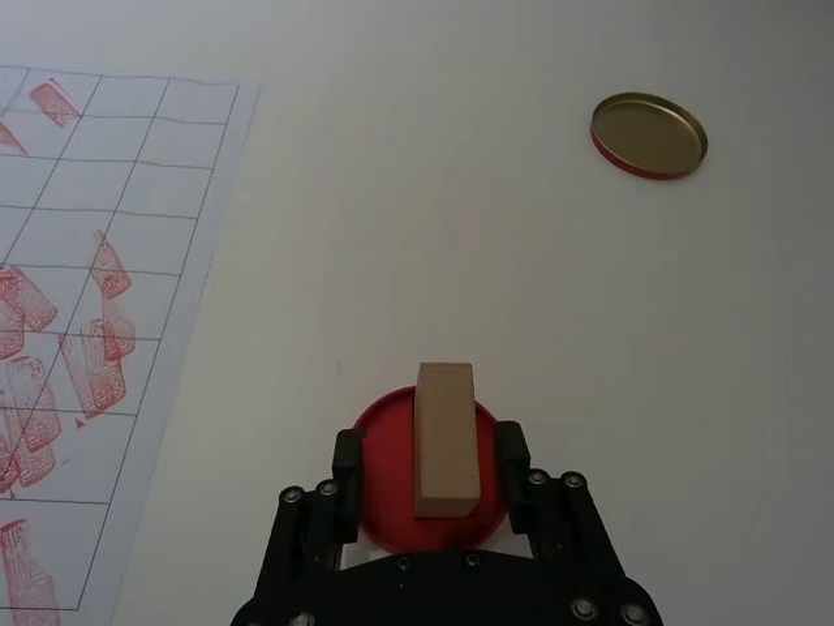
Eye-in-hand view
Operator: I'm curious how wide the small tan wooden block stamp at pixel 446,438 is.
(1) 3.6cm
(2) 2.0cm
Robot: (2) 2.0cm
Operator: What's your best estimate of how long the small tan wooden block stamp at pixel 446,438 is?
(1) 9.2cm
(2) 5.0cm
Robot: (2) 5.0cm
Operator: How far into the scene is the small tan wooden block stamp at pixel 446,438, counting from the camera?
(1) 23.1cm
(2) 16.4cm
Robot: (2) 16.4cm
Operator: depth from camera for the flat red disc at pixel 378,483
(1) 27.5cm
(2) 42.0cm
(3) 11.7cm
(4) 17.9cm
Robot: (4) 17.9cm
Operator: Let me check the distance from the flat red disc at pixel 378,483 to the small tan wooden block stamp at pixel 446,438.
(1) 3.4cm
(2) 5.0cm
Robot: (1) 3.4cm
